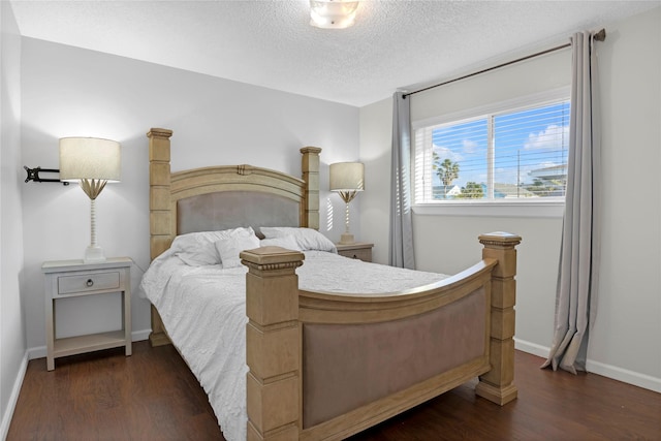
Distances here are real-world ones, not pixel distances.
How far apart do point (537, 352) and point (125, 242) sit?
3482mm

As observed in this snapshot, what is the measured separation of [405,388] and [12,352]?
7.60ft

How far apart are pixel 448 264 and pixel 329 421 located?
8.11 ft

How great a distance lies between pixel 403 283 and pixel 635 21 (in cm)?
231

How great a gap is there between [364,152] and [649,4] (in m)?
2.85

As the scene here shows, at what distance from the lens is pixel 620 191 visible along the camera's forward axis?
2.64 meters

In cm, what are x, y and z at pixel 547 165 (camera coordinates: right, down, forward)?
(171, -43, 306)

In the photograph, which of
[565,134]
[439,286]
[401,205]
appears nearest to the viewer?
[439,286]

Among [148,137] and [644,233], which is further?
[148,137]

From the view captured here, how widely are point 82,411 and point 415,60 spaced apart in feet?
11.2

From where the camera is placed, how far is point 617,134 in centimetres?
265

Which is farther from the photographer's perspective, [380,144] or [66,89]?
[380,144]

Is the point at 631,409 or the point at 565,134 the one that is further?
the point at 565,134

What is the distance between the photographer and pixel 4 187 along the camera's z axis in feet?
6.99

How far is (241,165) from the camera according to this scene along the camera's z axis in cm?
374

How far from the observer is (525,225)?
3.16m

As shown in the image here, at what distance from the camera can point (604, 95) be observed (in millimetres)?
2691

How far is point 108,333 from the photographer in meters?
3.14

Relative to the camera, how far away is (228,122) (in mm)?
3779

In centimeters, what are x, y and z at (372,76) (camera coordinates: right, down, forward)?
(40, -136, 368)

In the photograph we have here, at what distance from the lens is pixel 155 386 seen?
2475mm

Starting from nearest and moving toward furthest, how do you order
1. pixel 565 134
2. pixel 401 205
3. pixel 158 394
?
pixel 158 394
pixel 565 134
pixel 401 205

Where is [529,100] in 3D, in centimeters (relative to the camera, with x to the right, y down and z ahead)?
(161, -97, 313)
